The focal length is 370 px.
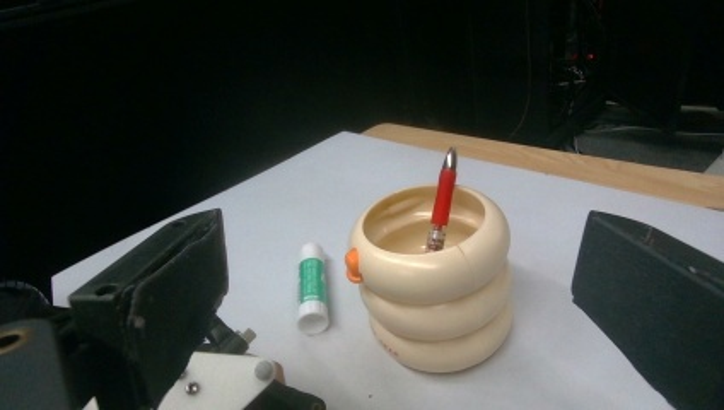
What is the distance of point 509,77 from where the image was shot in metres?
1.42

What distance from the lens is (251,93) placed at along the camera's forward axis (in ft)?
2.97

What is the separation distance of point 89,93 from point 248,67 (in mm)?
332

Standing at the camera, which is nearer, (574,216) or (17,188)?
(574,216)

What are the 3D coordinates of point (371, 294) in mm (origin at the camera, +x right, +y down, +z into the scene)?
(6, 58, 238)

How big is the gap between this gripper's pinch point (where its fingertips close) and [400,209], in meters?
0.17

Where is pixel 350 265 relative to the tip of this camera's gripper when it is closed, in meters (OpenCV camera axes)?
(-0.015, 0.031, 0.116)

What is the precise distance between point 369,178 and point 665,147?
1.62 meters

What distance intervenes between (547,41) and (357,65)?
77.0 centimetres

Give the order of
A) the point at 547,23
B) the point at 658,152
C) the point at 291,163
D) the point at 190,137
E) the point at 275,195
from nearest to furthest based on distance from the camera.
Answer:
the point at 275,195
the point at 291,163
the point at 190,137
the point at 547,23
the point at 658,152

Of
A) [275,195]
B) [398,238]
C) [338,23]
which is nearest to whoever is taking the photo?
[398,238]

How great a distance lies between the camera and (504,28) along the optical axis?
1333 mm

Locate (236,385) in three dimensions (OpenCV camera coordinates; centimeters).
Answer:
(-5.9, 8.5, 17.3)

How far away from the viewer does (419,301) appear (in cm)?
21.2

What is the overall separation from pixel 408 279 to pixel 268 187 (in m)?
0.41

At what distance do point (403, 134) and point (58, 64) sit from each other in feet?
2.07

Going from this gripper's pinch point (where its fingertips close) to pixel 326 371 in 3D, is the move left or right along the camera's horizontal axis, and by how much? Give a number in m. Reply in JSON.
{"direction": "left", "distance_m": 0.034}

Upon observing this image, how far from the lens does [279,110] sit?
96.5cm

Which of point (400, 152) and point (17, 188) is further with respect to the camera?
point (17, 188)

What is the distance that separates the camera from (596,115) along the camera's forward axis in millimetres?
1861

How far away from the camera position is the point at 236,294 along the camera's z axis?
0.37 m

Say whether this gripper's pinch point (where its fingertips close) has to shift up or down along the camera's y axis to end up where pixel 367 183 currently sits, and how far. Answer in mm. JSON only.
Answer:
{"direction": "up", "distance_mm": 35}

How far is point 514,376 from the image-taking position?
0.24 metres

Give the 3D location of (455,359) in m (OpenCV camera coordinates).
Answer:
(0.059, 0.098, 0.233)

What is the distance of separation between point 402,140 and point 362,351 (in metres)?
0.45

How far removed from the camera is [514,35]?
4.359 feet

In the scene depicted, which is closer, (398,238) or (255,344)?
(398,238)
